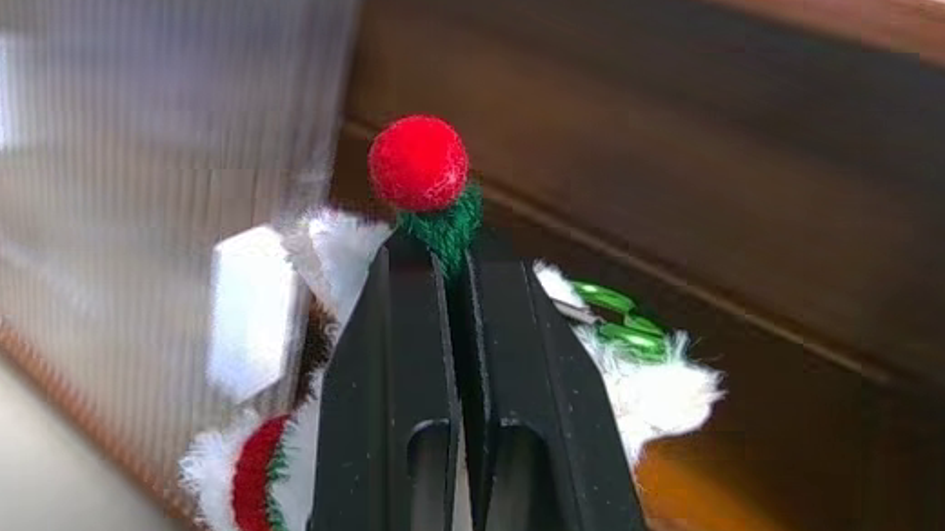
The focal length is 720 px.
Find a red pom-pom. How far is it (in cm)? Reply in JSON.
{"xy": [418, 160], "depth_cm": 9.4}
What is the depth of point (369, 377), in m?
0.075
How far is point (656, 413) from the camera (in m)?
0.108
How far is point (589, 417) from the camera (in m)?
0.071
